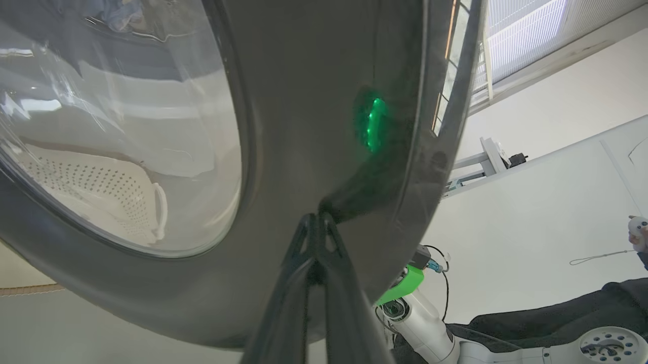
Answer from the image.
does the camera sit more than 20 centimeters from pixel (108, 341)
Answer:
Yes
does the camera sit more than 70 centimeters from pixel (91, 343)
Answer:
No
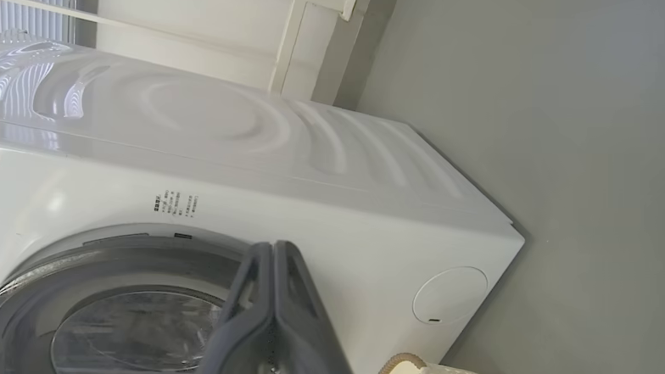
does the camera sit more than 30 centimeters from pixel (616, 90)
Answer:
Yes
does the camera sit more than 200 centimeters from pixel (260, 71)
Answer:
No
